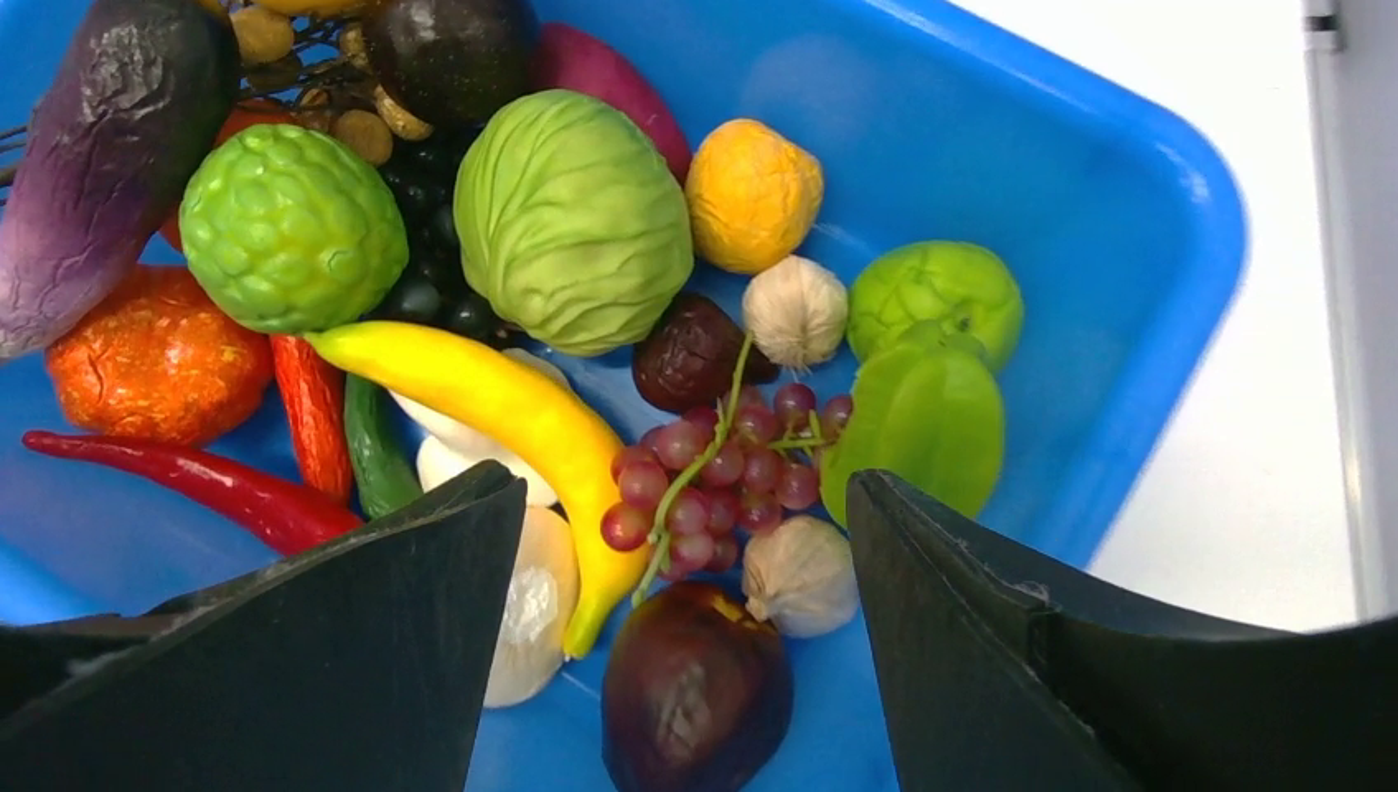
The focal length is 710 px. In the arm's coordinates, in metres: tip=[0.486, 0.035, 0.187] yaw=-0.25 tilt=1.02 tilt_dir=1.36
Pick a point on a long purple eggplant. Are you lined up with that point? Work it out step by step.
Long purple eggplant: pixel (132, 108)
Where the gripper would land, going straight down: (702, 488)
Offset right in the picture ≈ -0.171 m
Offset up in the picture ≈ 0.110 m
Picture right, in the arm's axes = (cos(yaw), sin(yaw)) = (cos(-0.25), sin(-0.25)) = (0.969, -0.247)
Picture up, in the arm's axes = (-sin(yaw), cos(yaw)) = (0.247, 0.969)
Move = offset right * picture right + offset up * picture up = -0.171 * (0.969, -0.247) + 0.110 * (0.247, 0.969) = (-0.139, 0.149) m
Target = tip + move = (0.486, 0.035) + (-0.139, 0.149) = (0.347, 0.184) m
Length of the move = sqrt((-0.139)^2 + 0.149^2) = 0.204 m
Lined up (within 0.02 m)? 0.204 >= 0.02, so no
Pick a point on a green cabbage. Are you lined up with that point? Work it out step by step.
Green cabbage: pixel (569, 210)
Where the gripper would land, going straight down: (702, 488)
Offset right in the picture ≈ -0.044 m
Offset up in the picture ≈ 0.091 m
Picture right, in the arm's axes = (cos(yaw), sin(yaw)) = (cos(-0.25), sin(-0.25)) = (0.969, -0.247)
Picture up, in the arm's axes = (-sin(yaw), cos(yaw)) = (0.247, 0.969)
Move = offset right * picture right + offset up * picture up = -0.044 * (0.969, -0.247) + 0.091 * (0.247, 0.969) = (-0.020, 0.099) m
Target = tip + move = (0.486, 0.035) + (-0.020, 0.099) = (0.466, 0.134) m
Length of the move = sqrt((-0.020)^2 + 0.099^2) = 0.101 m
Lined up (within 0.02 m)? 0.101 >= 0.02, so no
